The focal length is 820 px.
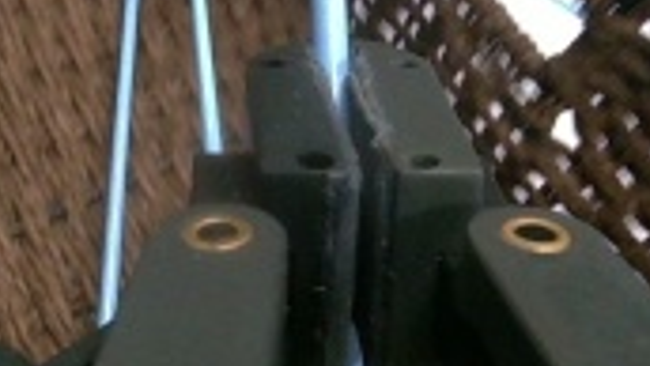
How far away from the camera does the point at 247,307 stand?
0.069 m

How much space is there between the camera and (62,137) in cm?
24.0

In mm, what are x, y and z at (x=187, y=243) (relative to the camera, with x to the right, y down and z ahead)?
(-13, 6, 78)

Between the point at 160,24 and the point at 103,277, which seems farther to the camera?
the point at 160,24

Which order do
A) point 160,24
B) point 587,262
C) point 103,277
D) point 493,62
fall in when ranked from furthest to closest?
point 160,24 → point 493,62 → point 103,277 → point 587,262

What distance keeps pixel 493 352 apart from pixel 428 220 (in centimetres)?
1.8

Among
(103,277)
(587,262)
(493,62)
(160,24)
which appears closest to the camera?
(587,262)

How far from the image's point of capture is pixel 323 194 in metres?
0.090

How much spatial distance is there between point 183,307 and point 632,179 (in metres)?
0.190

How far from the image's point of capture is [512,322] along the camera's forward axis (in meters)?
0.071

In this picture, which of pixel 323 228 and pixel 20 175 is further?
pixel 20 175

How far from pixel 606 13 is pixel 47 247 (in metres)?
0.163

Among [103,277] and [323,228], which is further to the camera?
[103,277]

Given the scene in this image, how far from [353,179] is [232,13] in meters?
0.209

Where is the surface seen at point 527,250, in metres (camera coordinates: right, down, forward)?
(0.019, 0.006, 0.079)

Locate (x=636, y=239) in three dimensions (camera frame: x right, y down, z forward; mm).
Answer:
(86, 16, 234)

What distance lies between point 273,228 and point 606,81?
171 millimetres

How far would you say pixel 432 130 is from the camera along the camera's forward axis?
0.319 ft

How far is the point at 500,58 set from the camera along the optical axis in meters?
0.250

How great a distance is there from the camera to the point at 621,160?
232mm

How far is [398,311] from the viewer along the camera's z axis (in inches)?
3.60

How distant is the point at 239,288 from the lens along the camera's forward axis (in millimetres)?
72

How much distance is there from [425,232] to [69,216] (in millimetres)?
163
